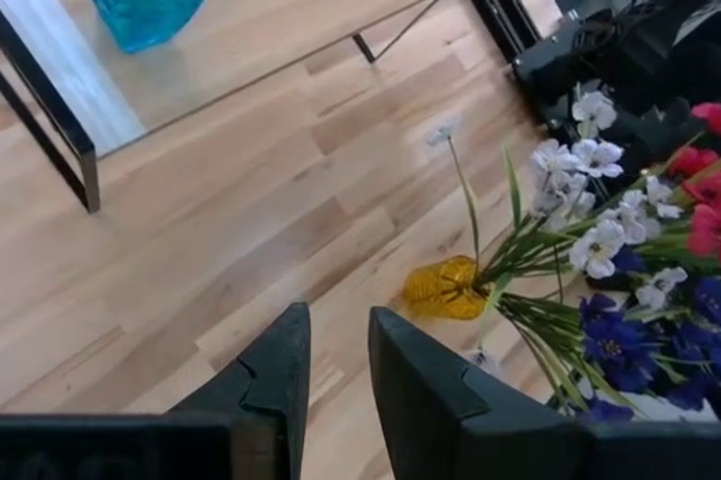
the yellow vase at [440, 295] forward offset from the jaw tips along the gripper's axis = 36 centimetres
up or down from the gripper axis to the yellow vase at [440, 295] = Down
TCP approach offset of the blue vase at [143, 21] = 23 centimetres
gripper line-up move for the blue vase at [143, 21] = Left by 12 centimetres, up by 10 centimetres
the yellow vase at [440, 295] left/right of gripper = Right
